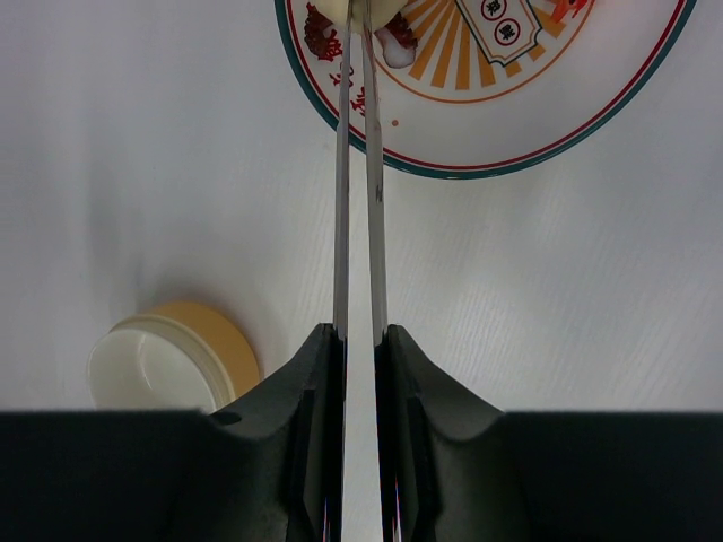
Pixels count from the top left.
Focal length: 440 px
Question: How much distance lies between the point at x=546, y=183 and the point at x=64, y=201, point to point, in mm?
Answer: roughly 350 millimeters

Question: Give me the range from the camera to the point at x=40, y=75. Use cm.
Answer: The depth is 31.7 centimeters.

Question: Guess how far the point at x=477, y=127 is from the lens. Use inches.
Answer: Its depth is about 9.3 inches.

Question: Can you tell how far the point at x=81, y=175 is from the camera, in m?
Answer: Estimated at 0.331 meters.

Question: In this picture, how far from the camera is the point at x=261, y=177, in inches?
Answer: It's about 11.4 inches away.

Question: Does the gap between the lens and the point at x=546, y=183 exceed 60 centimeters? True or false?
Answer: false

